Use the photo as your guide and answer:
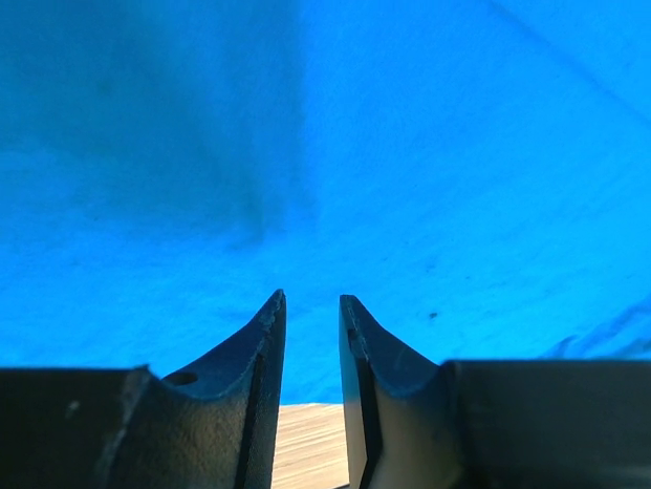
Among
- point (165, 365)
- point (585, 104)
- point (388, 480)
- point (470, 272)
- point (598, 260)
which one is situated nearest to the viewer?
point (388, 480)

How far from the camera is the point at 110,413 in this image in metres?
0.031

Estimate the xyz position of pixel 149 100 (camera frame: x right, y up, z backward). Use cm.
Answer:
(-5.4, 4.4, -12.6)

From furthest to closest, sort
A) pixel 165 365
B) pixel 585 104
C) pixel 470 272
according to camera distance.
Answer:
pixel 470 272 > pixel 165 365 > pixel 585 104

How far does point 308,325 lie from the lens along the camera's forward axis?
0.222 meters

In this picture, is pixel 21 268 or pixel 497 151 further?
pixel 497 151

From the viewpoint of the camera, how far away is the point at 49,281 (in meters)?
0.155

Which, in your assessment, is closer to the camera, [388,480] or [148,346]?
[388,480]

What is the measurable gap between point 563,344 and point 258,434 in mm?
350

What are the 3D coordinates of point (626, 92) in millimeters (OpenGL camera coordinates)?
(136, 69, -186)

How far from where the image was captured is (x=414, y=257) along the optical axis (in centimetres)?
21.3

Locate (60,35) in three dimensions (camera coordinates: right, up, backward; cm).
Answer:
(-7.1, 5.6, -10.9)

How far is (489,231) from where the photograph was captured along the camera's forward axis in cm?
21.9

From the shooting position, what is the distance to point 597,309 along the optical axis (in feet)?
1.053

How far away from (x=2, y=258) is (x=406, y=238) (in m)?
0.165

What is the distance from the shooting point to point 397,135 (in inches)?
6.41

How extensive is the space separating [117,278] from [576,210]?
23.7 cm

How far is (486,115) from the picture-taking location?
17.0cm

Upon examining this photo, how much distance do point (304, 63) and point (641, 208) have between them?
9.22 inches

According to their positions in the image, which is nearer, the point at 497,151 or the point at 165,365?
the point at 497,151

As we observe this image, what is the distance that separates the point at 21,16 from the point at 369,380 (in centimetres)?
12.3

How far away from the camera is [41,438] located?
0.099ft

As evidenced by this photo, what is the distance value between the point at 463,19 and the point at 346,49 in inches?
1.70
